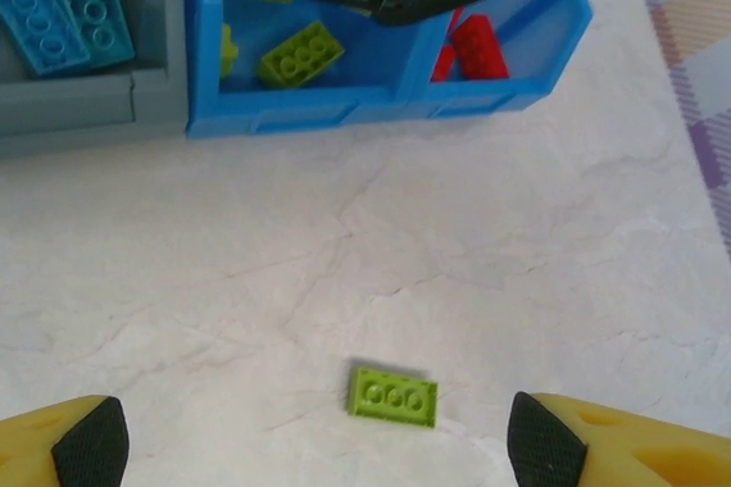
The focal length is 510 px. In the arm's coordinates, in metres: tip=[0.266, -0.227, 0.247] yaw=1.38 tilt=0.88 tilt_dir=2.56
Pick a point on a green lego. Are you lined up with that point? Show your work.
Green lego: pixel (390, 396)
Spot straight below the gripper: (148, 413)
Gap right in the image ≈ 0.156 m
Gap up in the image ≈ 0.010 m
Image right, in the arm's axes = (cos(yaw), sin(yaw)) = (cos(1.38), sin(1.38)) = (0.190, 0.982)
Image up, in the arm's axes = (-sin(yaw), cos(yaw)) = (-0.982, 0.190)
Move = gap right × image right + gap up × image up = 0.156 × (0.190, 0.982) + 0.010 × (-0.982, 0.190) = (0.020, 0.155) m
New position = tip + move = (0.266, -0.227) + (0.020, 0.155) = (0.286, -0.072) m
Distance to move = √(0.020² + 0.155²) = 0.156 m
Lined up (within 0.02 m)? 0.156 ≥ 0.02, so no
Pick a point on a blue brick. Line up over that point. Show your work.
Blue brick: pixel (40, 24)
Spot straight below the gripper: (148, 413)
Gap right in the image ≈ -0.088 m
Gap up in the image ≈ 0.219 m
Image right, in the arm's axes = (cos(yaw), sin(yaw)) = (cos(1.38), sin(1.38)) = (0.190, 0.982)
Image up, in the arm's axes = (-sin(yaw), cos(yaw)) = (-0.982, 0.190)
Move = gap right × image right + gap up × image up = -0.088 × (0.190, 0.982) + 0.219 × (-0.982, 0.190) = (-0.232, -0.045) m
New position = tip + move = (0.266, -0.227) + (-0.232, -0.045) = (0.034, -0.272) m
Distance to move = √((-0.232)² + (-0.045)²) = 0.236 m
Lined up to begin with (within 0.02 m)? 0.236 ≥ 0.02, so no
